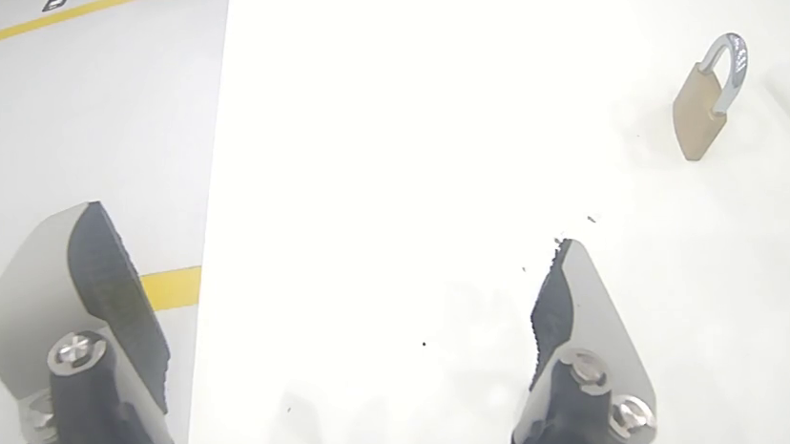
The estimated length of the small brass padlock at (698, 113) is 6.3 centimetres.
